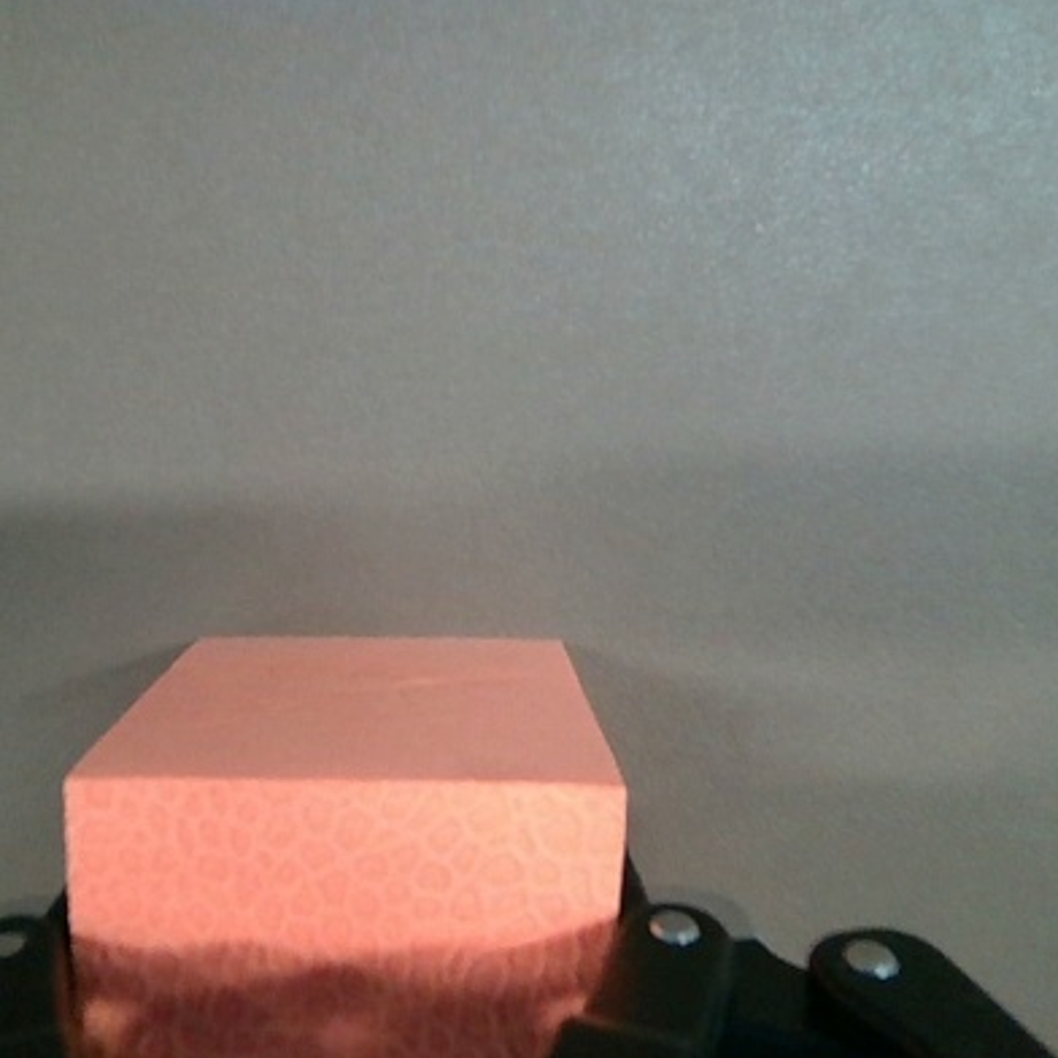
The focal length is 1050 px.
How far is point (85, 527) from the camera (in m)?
0.167
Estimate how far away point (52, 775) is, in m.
0.170
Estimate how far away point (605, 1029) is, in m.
0.089
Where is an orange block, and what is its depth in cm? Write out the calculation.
Pixel: (344, 846)
Edge pixels: (68, 862), (622, 862)
Span in the image = 622 − 68 = 554 px
Physical span ≈ 5.8 cm
Depth = focal length × physical span ÷ span in the image = 1050 × 5.8 ÷ 554 = 11.0 cm
